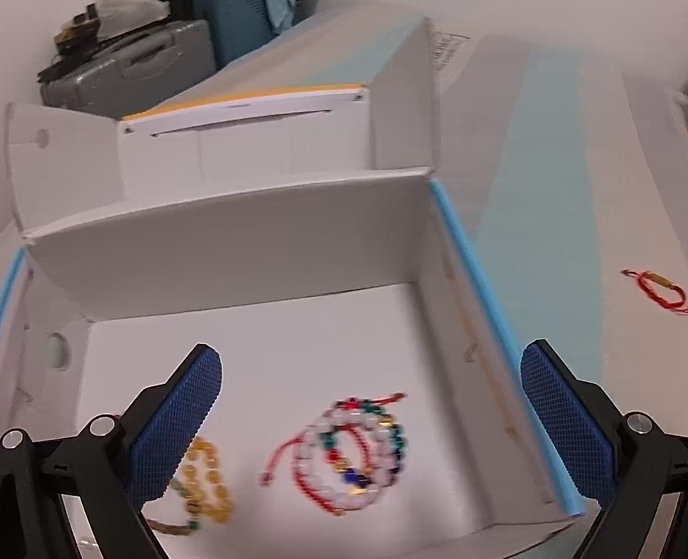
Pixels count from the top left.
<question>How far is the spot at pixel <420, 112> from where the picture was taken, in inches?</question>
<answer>Estimated at 10.1 in.</answer>
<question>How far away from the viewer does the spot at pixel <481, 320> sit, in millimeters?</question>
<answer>The depth is 191 mm.</answer>
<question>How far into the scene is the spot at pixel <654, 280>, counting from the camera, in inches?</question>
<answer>It's about 12.6 in away.</answer>
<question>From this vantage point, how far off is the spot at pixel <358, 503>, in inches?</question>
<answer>I'd say 8.6 in.</answer>
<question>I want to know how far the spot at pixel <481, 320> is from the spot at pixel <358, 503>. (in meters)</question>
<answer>About 0.147 m apart.</answer>
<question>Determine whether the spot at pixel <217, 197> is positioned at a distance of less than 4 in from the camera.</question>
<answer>No.</answer>
